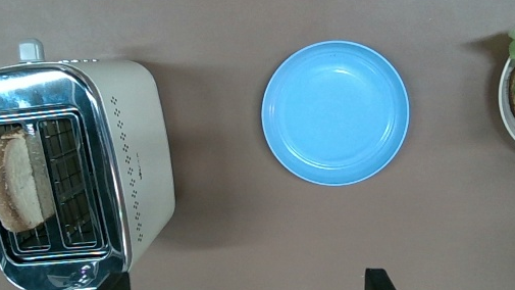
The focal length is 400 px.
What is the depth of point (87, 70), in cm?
40.6
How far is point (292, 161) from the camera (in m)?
0.561
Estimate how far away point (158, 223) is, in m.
0.514
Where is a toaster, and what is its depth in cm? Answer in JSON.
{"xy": [92, 112], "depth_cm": 39.1}
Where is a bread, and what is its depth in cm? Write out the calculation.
Pixel: (19, 189)
Opposite edges: (6, 134), (28, 228)
Apparent size = √((28 - 6)² + (228 - 134)²) = 97 px
Actual size ≈ 9.6 cm
Distance = focal length × actual size / apparent size = 400 × 9.6 / 97 = 39.6 cm
